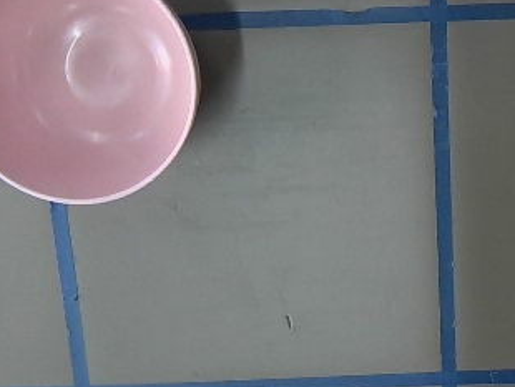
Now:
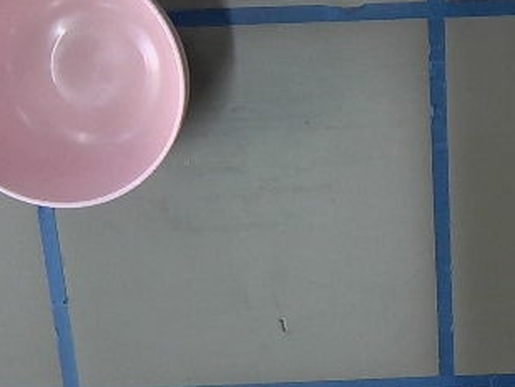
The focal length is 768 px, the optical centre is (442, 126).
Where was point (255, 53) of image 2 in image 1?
[263, 56]
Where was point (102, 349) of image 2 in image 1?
[112, 344]
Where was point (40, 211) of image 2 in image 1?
[53, 208]
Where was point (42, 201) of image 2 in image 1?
[55, 198]
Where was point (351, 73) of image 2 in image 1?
[356, 76]
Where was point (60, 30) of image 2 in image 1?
[75, 33]
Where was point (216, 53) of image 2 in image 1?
[226, 56]
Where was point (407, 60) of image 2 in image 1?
[410, 63]
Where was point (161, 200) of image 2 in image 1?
[171, 198]
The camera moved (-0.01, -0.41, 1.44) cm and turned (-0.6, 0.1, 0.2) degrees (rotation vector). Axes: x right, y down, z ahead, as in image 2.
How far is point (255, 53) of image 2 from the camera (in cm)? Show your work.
In image 1: (263, 56)
Lens distortion: small
With the camera's turn undone = (263, 56) rotated by (0.6, -0.1, -0.2) degrees = (261, 48)
Parallax in x = 261 - 255 = 6 px, too small to triangulate
Estimated depth: about 45.2 cm
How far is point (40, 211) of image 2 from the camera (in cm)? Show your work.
In image 1: (53, 208)
Lens distortion: small
With the camera's turn undone = (53, 208) rotated by (0.6, -0.1, -0.2) degrees = (52, 201)
Parallax in x = 52 - 40 = 12 px
Pixels from centre = 52 - 442 = -390 px
Depth = (focal length * move right - pixels from centre * move ahead) / parallax = (768 * (-0.01) - (-390) * 1.44) / 12 = (-7.68 - (-561.6)) / 12 = 553.92 / 12 = 46.2 cm
